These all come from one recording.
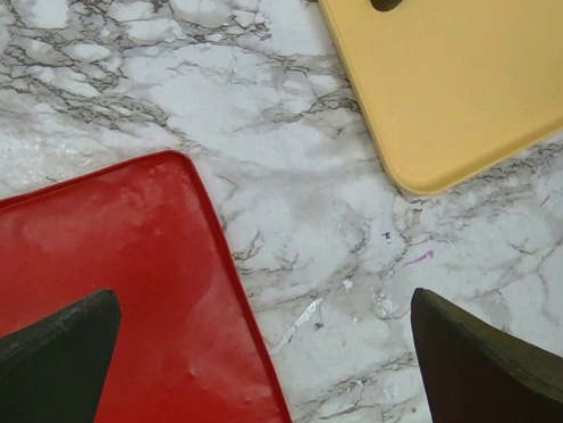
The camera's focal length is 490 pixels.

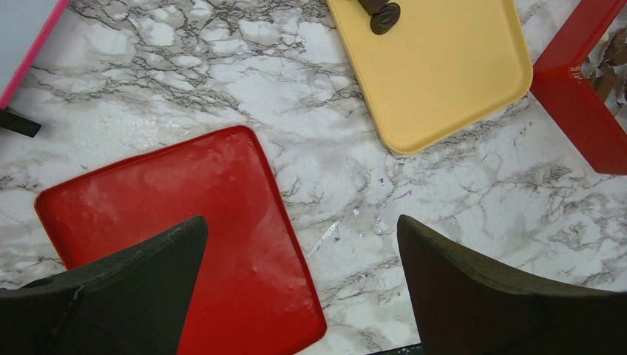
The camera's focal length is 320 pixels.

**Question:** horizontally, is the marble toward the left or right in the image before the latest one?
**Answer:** left

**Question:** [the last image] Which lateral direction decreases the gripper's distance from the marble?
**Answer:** left

